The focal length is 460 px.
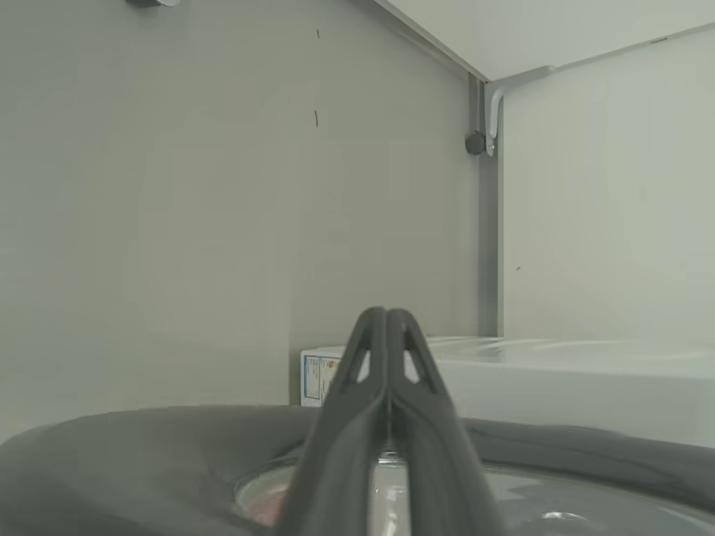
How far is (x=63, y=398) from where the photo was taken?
44.9 cm

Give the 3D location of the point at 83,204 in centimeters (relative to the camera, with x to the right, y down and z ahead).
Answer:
(-26.2, -6.1, 45.8)

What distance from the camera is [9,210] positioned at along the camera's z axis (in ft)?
1.39

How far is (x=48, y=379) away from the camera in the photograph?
1.447 ft

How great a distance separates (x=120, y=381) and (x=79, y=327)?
6.9cm

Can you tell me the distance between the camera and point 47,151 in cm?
44.4

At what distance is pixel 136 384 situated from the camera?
0.49 m

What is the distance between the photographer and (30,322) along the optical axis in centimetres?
43.2

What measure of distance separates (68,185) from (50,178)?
0.01 m

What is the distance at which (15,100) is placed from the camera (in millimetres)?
424

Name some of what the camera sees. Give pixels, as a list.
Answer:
- machine (674, 401)

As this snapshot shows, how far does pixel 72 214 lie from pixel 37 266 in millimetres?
58

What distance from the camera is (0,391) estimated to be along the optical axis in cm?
41.4

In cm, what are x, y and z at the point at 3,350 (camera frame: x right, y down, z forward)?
(-31.1, 7.3, 41.7)

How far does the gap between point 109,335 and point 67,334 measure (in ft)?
0.12
